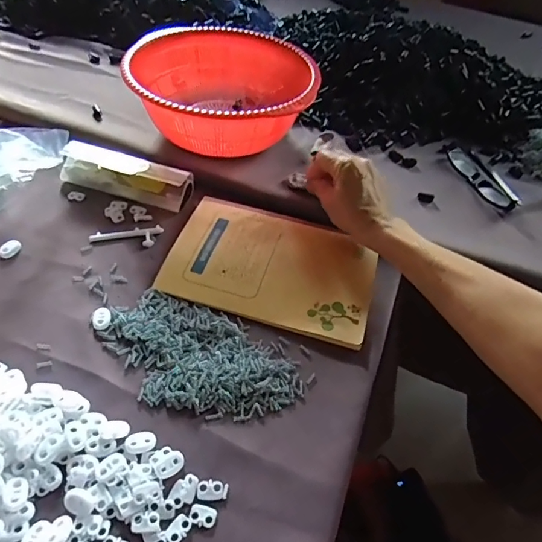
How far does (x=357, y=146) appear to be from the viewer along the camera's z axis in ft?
2.09

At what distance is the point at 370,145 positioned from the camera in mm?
642

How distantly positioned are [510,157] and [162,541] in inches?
25.00

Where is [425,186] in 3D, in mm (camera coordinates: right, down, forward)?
(196, -107, 583)

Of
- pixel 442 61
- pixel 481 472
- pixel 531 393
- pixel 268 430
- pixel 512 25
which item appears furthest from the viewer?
pixel 512 25

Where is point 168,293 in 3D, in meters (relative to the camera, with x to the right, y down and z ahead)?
(-0.100, 0.021, 0.448)

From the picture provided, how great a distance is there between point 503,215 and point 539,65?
0.65 metres

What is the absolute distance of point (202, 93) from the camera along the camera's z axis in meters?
0.70

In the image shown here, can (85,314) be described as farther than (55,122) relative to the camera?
No

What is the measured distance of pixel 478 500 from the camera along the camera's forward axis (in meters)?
0.87

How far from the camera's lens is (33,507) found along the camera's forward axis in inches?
12.33

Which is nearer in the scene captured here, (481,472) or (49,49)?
(49,49)

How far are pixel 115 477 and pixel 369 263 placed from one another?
0.999ft

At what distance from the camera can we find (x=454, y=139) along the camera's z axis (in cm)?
66.5

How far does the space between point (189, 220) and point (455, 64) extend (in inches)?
19.29

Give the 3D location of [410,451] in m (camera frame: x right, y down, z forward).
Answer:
(0.282, 0.365, 0.932)

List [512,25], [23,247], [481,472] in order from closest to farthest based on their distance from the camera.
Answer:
1. [23,247]
2. [481,472]
3. [512,25]

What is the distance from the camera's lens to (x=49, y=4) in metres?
0.79

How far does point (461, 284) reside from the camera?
14.85 inches

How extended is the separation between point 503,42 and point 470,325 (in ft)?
3.18

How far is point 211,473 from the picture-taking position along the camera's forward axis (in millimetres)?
340

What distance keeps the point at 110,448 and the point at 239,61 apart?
0.55 m
